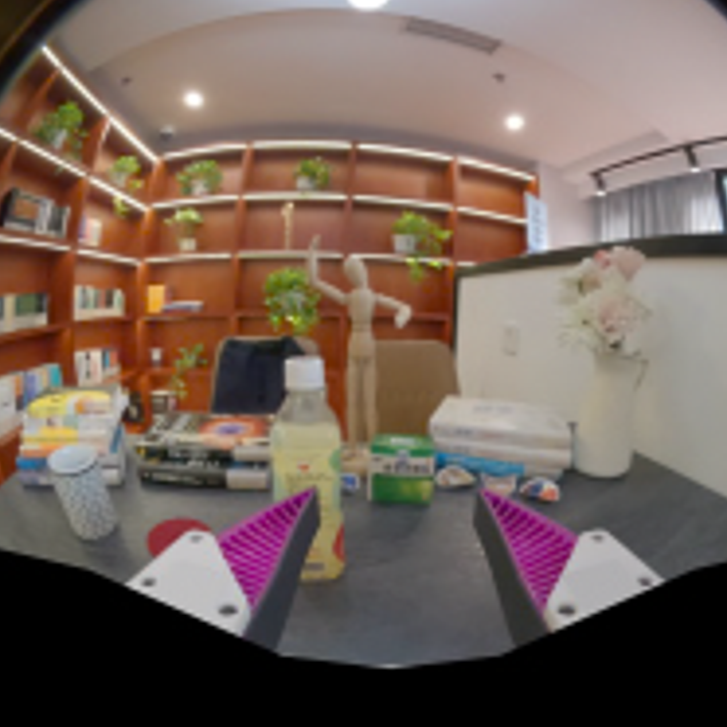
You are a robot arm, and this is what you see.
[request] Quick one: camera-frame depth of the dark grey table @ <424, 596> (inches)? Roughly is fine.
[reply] 10 in
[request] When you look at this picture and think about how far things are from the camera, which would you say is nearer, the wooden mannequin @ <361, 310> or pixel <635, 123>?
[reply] the wooden mannequin @ <361, 310>
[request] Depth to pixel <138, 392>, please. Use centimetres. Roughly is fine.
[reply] 232 cm
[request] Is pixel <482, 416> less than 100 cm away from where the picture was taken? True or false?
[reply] true
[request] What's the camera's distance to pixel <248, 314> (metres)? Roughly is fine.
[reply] 2.38 m
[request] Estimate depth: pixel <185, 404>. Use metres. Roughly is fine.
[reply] 2.46 m
